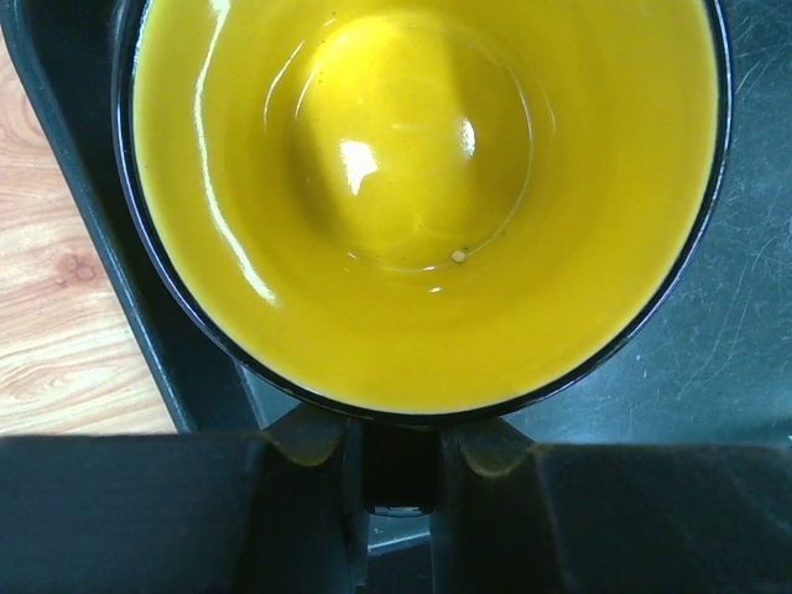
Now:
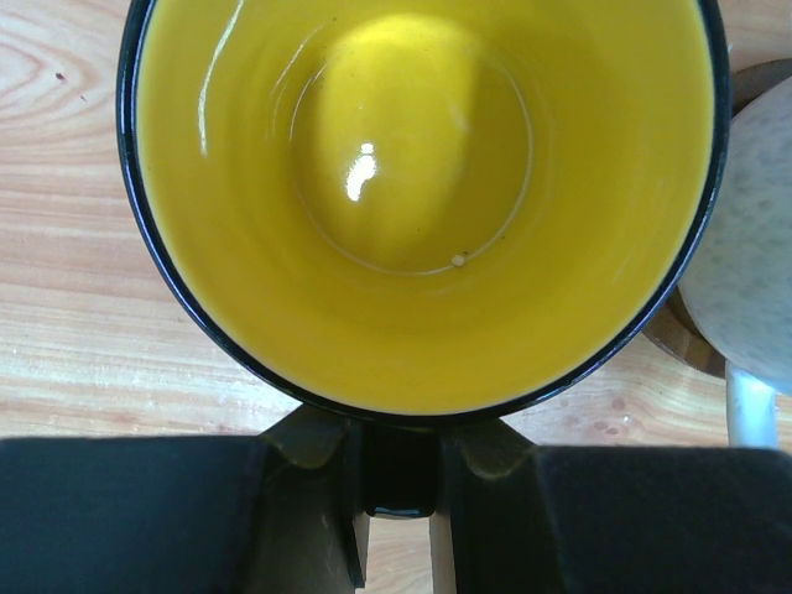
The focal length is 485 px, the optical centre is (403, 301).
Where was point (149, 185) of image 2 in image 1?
moved
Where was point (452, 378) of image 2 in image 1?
moved
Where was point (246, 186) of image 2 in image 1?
moved
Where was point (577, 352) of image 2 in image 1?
moved
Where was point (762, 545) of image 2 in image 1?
on the gripper
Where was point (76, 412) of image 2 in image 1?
out of view
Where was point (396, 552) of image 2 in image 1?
out of view
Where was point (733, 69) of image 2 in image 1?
out of view
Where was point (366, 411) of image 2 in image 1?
on the gripper
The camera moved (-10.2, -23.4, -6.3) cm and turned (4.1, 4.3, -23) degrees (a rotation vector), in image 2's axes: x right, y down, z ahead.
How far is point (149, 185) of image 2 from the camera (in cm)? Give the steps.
In image 1: it moved, so can't triangulate
Depth by eye ≈ 8.2 cm
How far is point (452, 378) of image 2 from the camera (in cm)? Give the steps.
In image 1: it moved, so can't triangulate
Depth by eye ≈ 9.4 cm
